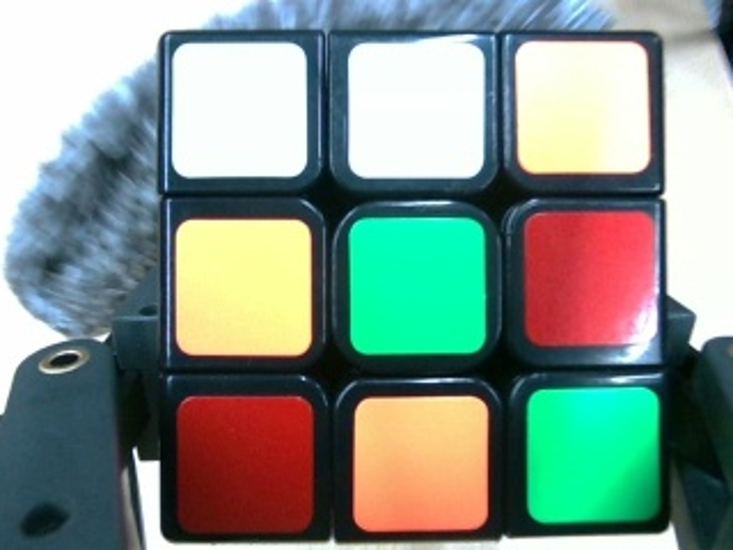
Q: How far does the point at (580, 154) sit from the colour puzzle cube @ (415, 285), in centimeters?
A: 2.9 centimeters
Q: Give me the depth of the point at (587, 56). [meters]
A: 0.069 meters
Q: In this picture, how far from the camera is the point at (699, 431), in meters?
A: 0.070 meters
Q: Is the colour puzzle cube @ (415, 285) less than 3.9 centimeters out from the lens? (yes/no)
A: no
